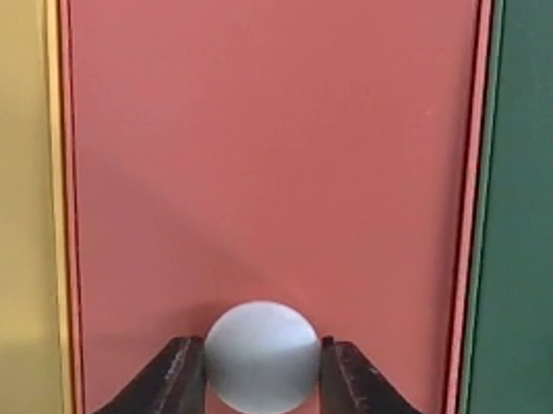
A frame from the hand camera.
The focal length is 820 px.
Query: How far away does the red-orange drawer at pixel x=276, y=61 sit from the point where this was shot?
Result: 0.136 metres.
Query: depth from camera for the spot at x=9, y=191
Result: 0.144 metres.
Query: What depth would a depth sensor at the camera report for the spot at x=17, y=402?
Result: 0.153 metres.
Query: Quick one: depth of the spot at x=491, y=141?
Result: 0.136 metres.
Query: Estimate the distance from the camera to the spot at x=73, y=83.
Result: 0.140 metres.
